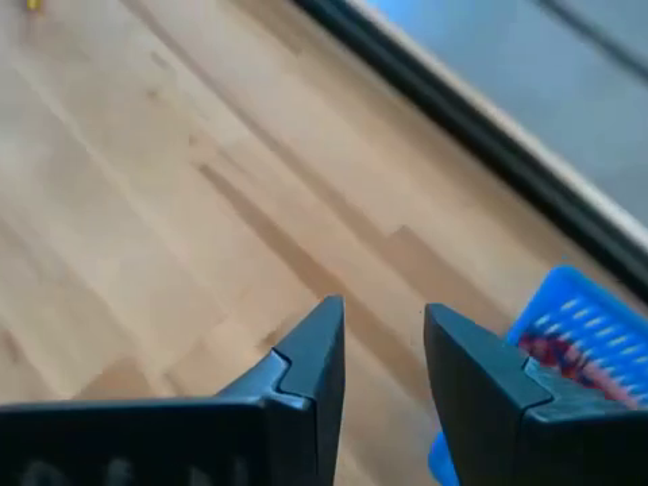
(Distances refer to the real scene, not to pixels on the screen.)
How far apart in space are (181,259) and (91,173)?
8.4 cm

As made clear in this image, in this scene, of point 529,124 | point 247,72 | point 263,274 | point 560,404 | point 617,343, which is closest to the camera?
point 560,404

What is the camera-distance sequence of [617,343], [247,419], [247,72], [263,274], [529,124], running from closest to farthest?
[247,419] < [617,343] < [263,274] < [247,72] < [529,124]

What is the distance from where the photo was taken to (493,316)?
0.249 meters

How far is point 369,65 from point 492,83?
1.265 meters

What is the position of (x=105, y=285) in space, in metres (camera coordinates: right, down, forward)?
(-0.123, 0.024, 0.256)

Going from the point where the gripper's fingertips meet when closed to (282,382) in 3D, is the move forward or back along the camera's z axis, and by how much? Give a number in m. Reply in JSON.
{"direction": "back", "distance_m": 0.043}

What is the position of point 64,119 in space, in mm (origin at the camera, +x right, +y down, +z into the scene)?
(-169, -81, 295)

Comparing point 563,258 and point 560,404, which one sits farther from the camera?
point 563,258

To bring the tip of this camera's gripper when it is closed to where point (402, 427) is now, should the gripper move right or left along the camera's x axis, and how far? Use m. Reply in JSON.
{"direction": "right", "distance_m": 0.024}

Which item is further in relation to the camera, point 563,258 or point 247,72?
point 247,72

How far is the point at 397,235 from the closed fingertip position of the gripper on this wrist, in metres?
0.163

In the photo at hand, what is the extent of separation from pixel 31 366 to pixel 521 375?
25.8 cm

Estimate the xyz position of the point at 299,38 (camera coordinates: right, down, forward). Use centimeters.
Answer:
(-1.8, -15.0, 32.2)

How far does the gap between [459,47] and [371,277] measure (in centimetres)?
143.7

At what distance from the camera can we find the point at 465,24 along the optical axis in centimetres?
148.4

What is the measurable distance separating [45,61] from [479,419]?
0.359 m

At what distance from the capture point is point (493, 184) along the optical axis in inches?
11.01

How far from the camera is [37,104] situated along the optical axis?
299mm

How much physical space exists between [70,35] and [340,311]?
331 mm

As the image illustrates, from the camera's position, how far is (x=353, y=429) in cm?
22.9

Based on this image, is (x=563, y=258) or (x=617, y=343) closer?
(x=617, y=343)

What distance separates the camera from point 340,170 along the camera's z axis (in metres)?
0.283

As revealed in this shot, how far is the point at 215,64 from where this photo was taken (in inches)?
12.30

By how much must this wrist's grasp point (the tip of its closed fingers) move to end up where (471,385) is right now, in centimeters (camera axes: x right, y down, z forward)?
(0.7, 0.7, -3.4)

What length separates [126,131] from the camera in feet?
0.959

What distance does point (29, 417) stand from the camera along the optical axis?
0.121 feet
